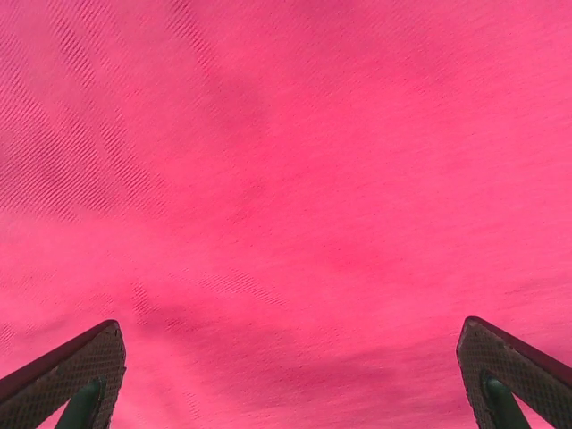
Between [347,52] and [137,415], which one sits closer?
[347,52]

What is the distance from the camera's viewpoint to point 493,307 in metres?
0.155

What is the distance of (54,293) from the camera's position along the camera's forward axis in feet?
0.584

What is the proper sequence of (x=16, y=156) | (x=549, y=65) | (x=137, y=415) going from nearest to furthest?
1. (x=549, y=65)
2. (x=16, y=156)
3. (x=137, y=415)

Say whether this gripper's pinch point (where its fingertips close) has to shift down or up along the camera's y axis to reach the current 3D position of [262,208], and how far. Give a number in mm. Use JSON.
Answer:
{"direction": "up", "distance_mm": 37}

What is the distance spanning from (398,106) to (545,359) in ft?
0.319

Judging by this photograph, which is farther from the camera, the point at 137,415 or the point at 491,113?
the point at 137,415

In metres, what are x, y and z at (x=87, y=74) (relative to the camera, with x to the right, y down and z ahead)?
(-0.082, -0.059, 0.143)

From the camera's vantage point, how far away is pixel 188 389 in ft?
0.618

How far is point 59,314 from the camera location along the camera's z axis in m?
0.182

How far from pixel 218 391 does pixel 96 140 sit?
0.139 metres

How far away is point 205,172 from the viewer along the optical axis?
0.494ft

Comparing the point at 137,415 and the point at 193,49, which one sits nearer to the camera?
the point at 193,49

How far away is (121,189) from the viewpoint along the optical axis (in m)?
0.157

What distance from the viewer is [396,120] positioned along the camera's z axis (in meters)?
0.136

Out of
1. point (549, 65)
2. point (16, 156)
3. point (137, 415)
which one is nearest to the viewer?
point (549, 65)

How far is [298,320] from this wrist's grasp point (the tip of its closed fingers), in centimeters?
7.4

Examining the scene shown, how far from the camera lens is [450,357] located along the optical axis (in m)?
0.165

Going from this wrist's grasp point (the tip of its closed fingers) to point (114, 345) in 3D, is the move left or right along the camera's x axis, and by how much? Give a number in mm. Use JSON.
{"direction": "left", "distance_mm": 46}

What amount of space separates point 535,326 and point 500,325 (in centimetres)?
1.5

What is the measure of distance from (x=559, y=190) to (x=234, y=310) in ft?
0.486

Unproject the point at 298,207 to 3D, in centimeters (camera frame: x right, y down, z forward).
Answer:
(0.6, -0.4, 15.1)

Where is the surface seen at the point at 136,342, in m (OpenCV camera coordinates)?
(-0.078, 0.066, 0.182)

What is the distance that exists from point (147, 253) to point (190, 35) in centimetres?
9.7

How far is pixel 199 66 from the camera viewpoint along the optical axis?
138mm

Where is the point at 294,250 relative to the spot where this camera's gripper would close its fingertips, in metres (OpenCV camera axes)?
(0.003, -0.018, 0.062)

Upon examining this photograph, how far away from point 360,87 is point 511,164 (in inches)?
2.63
